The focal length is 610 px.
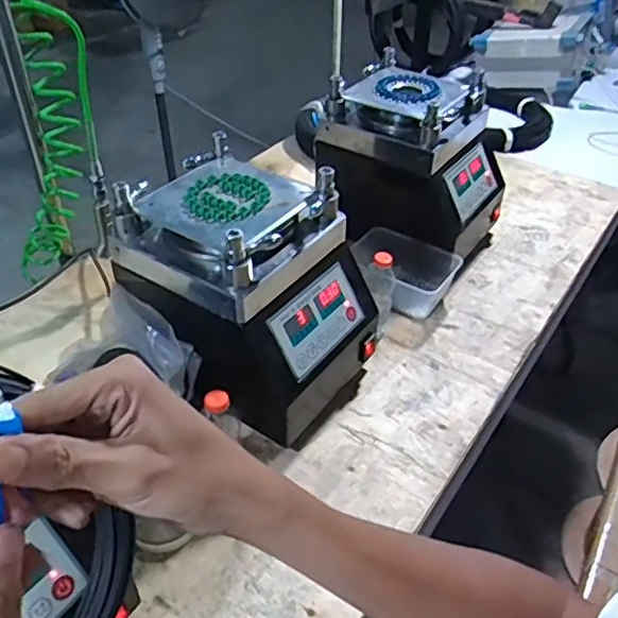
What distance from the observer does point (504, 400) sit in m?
0.898

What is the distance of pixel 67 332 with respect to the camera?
97.4 cm

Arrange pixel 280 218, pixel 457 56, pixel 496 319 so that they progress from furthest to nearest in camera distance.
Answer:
pixel 457 56, pixel 496 319, pixel 280 218

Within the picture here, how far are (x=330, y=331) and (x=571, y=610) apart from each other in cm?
45.0

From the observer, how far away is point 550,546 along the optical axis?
150.0 cm

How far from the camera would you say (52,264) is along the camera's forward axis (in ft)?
3.479

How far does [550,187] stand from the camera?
50.37 inches

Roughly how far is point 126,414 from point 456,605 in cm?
22.4

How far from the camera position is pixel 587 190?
127.3cm

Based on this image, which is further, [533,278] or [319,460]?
[533,278]

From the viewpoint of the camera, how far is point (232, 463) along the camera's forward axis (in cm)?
30.9

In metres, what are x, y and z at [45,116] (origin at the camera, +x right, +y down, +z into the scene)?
(-0.408, -0.298, 0.942)

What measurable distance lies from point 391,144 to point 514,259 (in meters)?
0.328

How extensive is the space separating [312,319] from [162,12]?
1.716 m

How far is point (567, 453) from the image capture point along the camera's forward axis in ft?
5.511

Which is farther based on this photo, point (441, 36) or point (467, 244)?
point (441, 36)

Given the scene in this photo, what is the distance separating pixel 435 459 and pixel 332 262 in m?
0.286

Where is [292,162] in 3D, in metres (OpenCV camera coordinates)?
(-0.038, -0.335, 1.399)

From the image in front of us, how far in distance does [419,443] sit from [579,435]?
1132 mm

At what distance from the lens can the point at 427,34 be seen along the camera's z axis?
1904 mm

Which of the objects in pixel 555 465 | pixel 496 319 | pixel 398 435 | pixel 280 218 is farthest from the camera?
pixel 555 465

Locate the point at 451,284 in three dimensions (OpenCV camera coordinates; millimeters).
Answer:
(245, -43, 1045)

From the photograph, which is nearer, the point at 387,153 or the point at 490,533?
the point at 387,153
